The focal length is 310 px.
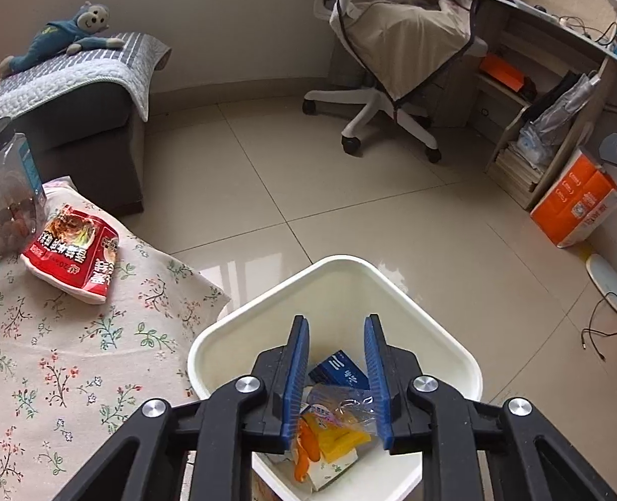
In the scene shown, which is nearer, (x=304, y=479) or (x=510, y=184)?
(x=304, y=479)

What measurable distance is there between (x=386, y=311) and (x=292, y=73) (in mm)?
1223

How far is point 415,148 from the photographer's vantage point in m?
1.100

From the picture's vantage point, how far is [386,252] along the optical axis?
728mm

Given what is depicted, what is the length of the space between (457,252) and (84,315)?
808 millimetres

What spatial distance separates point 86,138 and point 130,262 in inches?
15.52

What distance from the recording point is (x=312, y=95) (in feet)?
3.726

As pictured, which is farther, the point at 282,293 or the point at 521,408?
the point at 282,293

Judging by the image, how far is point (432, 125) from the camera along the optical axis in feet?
4.215

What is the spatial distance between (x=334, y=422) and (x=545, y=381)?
1.778ft

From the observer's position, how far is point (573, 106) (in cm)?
62.4

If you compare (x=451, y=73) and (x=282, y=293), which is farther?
(x=451, y=73)

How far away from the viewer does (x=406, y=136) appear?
115.5 centimetres

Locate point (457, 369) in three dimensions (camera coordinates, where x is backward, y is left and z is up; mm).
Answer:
(-279, -152, -124)

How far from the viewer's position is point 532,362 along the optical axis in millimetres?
555

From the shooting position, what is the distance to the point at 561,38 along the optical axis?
727 mm

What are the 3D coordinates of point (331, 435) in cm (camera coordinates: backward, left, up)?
(-38.2, -2.7, -25.9)

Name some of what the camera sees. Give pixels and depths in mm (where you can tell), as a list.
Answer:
- blue box (338,366): 436 mm
- white trash bin (424,325): 298 mm
- floral tablecloth (41,370)
- red snack bag (73,254): 248 mm
- toy monkey (61,35)
- office chair (371,103): 1025 mm
